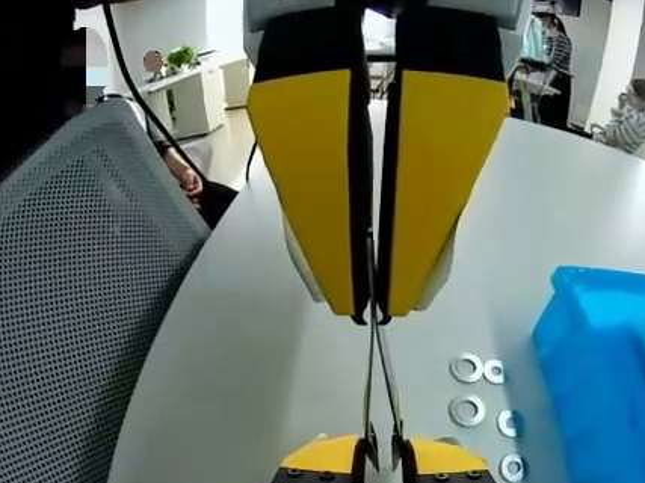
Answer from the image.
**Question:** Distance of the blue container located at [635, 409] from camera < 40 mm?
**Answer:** No

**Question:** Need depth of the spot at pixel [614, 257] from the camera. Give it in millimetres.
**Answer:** 221 mm

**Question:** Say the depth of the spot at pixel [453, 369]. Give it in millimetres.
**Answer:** 154 mm

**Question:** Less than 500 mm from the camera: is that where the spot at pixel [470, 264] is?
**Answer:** Yes

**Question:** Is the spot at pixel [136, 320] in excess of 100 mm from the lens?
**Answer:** Yes

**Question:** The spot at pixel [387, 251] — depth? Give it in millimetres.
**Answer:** 55 mm

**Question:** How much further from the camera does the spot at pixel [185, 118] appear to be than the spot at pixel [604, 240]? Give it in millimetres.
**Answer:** 2817 mm

